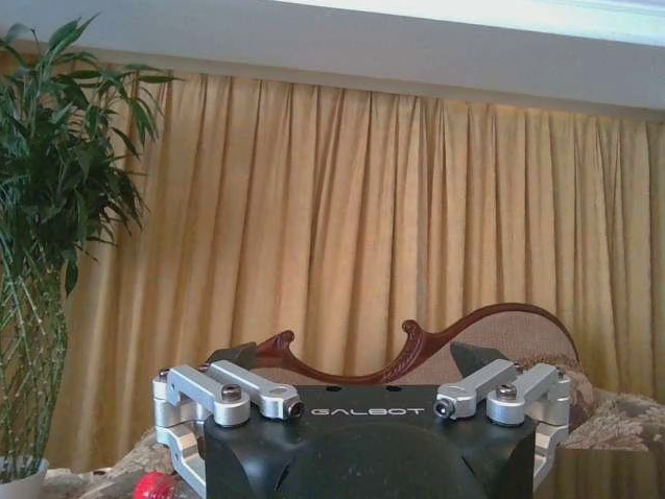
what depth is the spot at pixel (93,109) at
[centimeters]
Somewhere near 177.8 cm.
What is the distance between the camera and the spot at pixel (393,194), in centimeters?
The spot at pixel (393,194) sits about 247.7 cm away.
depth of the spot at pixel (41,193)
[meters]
1.559 m or so.
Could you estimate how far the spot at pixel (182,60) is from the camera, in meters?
2.317 m or so.
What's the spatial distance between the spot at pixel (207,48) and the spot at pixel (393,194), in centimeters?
approx 127.9 cm
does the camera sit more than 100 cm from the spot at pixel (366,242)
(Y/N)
Y
